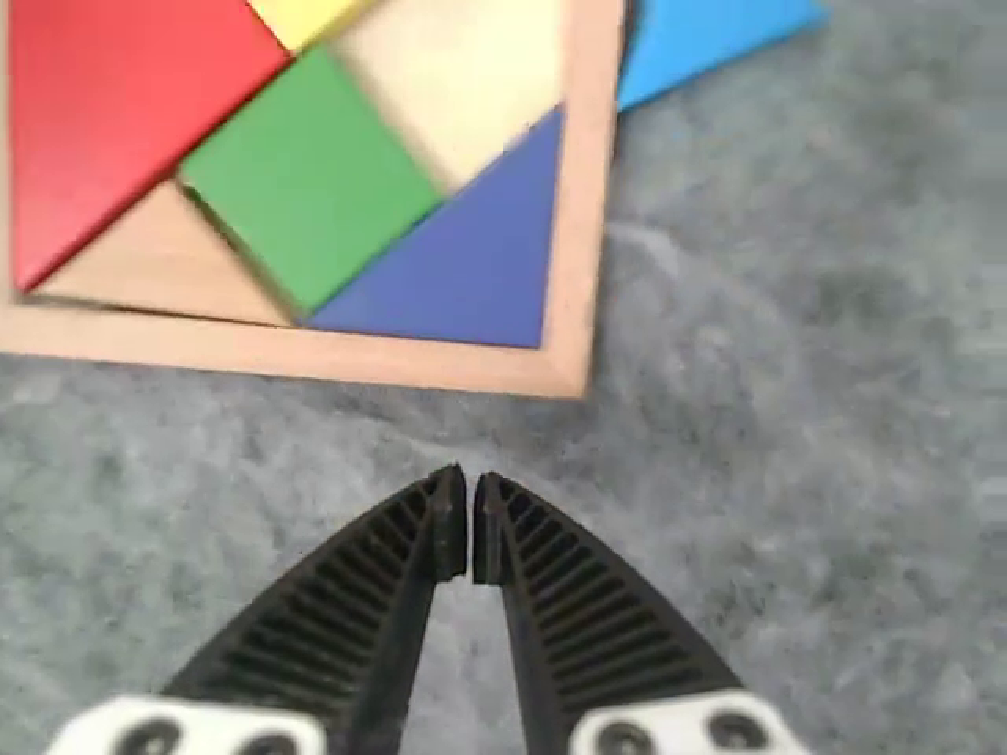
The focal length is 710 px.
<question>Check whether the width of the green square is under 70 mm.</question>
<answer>yes</answer>
